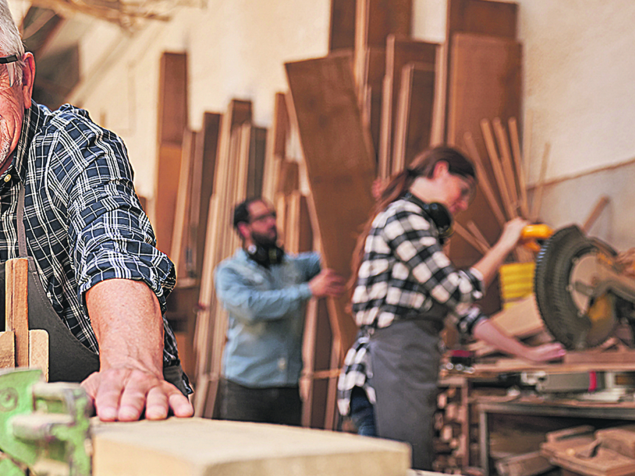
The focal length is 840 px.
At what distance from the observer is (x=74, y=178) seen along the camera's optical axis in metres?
1.39

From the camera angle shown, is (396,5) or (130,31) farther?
(130,31)

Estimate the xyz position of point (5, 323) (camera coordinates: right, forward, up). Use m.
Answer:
(-0.42, 1.10, -0.11)

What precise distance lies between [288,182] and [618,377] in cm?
285

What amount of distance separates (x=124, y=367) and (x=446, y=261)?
1.87m

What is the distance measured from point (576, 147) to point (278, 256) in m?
1.52

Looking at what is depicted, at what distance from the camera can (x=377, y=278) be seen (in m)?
2.82

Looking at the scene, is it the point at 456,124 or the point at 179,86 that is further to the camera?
the point at 179,86

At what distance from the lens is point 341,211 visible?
14.6 ft

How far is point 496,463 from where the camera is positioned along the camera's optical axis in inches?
135

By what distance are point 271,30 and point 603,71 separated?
3333 mm

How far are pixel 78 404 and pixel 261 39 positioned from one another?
631 centimetres

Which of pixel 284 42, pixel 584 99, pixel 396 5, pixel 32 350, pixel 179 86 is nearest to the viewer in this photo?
pixel 32 350

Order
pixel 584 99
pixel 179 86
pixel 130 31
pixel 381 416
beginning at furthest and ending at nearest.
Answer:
pixel 130 31, pixel 179 86, pixel 584 99, pixel 381 416

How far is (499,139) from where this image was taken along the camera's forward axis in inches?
162

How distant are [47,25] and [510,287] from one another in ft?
30.7

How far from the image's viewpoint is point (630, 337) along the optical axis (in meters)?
3.51

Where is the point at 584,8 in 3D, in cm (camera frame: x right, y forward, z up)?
(122, 390, 105)

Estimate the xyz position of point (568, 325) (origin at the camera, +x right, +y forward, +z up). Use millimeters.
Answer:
(907, 3083, -317)

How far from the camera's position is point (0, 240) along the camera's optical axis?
1487 mm

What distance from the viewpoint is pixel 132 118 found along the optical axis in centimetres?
990

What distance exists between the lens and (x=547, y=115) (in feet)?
13.4
